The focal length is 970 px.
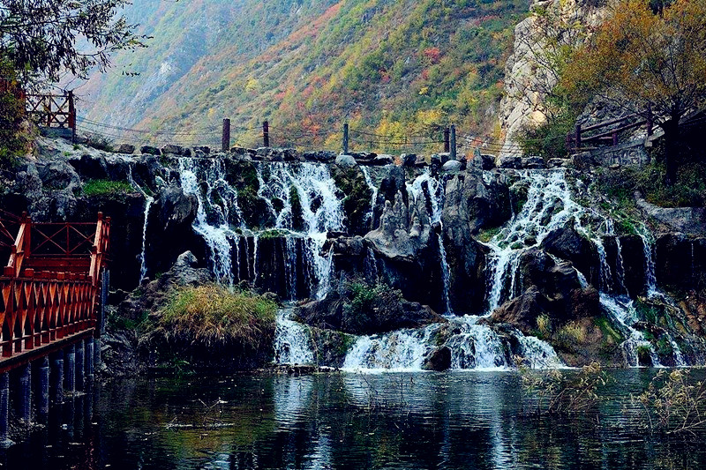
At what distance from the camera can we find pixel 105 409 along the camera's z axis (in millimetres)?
25125

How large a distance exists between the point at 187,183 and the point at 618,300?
22.0 meters

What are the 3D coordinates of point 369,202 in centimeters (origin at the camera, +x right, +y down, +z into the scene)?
(85, -170, 5053)

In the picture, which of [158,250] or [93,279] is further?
[158,250]

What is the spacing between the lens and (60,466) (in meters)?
17.7

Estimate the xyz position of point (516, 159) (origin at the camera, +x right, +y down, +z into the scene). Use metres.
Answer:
(9.59, -4.44, 56.94)

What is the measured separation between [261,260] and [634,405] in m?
23.3

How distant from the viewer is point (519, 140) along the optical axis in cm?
6469

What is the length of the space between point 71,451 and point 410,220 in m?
28.7

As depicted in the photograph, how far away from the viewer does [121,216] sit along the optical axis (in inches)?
1720

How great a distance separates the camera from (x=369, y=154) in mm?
54719

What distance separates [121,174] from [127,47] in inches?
809

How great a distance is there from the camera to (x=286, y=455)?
19094 millimetres

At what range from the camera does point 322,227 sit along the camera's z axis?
49.7 m

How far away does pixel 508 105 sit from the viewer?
7888 cm

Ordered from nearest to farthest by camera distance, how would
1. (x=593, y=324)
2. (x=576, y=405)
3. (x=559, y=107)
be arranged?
(x=576, y=405), (x=593, y=324), (x=559, y=107)

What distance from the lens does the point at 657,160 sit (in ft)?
176

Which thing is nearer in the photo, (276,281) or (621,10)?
(276,281)

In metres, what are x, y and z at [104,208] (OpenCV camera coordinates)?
(-11.04, -1.18, 43.22)

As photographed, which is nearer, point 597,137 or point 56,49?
point 56,49

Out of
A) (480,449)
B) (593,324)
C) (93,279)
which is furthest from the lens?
(593,324)

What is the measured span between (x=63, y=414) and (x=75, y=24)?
1068 centimetres

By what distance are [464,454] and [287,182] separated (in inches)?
1327
